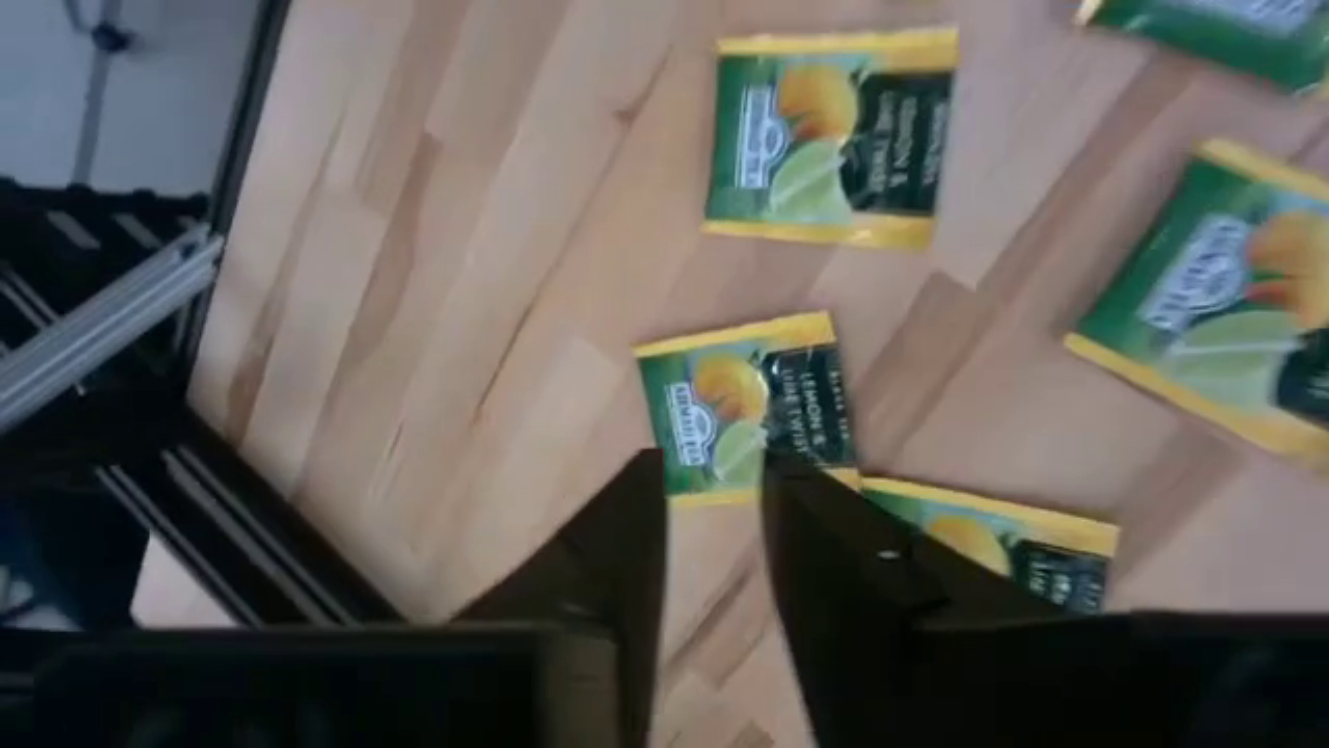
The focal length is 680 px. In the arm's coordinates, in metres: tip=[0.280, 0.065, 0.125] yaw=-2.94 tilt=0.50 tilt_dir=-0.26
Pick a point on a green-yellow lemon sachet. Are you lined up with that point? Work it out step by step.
Green-yellow lemon sachet: at (1207, 323)
Going straight down, the gripper lands at: (870, 377)
Error right in the picture ≈ 0.090 m
Error up in the picture ≈ 0.021 m
Picture right, in the arm's axes = (cos(yaw), sin(yaw)) = (cos(-2.94), sin(-2.94)) = (-0.980, -0.200)
Picture up, in the arm's axes = (-sin(yaw), cos(yaw)) = (0.200, -0.980)
Move = error right × picture right + error up × picture up = 0.090 × (-0.980, -0.200) + 0.021 × (0.200, -0.980) = (-0.084, -0.039) m
New position = tip + move = (0.280, 0.065) + (-0.084, -0.039) = (0.196, 0.026) m
Distance to move = √((-0.084)² + (-0.039)²) = 0.093 m
Lined up (within 0.02 m)? 0.093 ≥ 0.02, so no
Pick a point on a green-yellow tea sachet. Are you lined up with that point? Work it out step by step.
Green-yellow tea sachet: at (833, 102)
Going straight down, the gripper lands at: (870, 377)
Error right in the picture ≈ -0.015 m
Error up in the picture ≈ 0.089 m
Picture right, in the arm's axes = (cos(yaw), sin(yaw)) = (cos(-2.94), sin(-2.94)) = (-0.980, -0.200)
Picture up, in the arm's axes = (-sin(yaw), cos(yaw)) = (0.200, -0.980)
Move = error right × picture right + error up × picture up = -0.015 × (-0.980, -0.200) + 0.089 × (0.200, -0.980) = (0.033, -0.084) m
New position = tip + move = (0.280, 0.065) + (0.033, -0.084) = (0.313, -0.019) m
Distance to move = √(0.033² + (-0.084)²) = 0.090 m
Lined up (within 0.02 m)? 0.090 ≥ 0.02, so no
